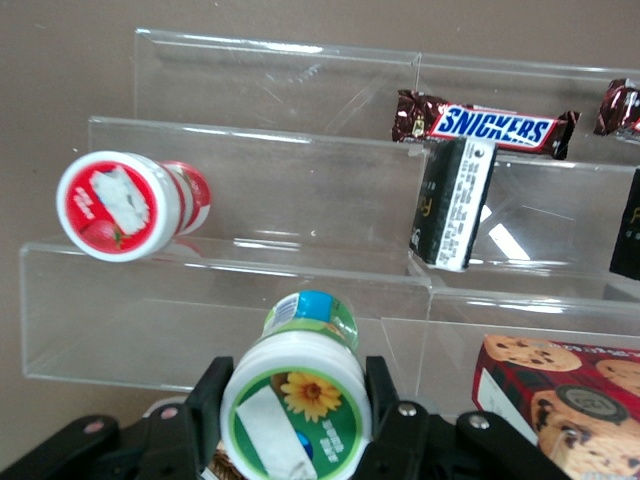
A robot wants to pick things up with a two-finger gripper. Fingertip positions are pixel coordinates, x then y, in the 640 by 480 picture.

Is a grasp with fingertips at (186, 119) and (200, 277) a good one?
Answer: No

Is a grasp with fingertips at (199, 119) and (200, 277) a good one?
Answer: No

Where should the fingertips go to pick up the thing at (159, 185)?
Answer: [[129, 135], [151, 273]]

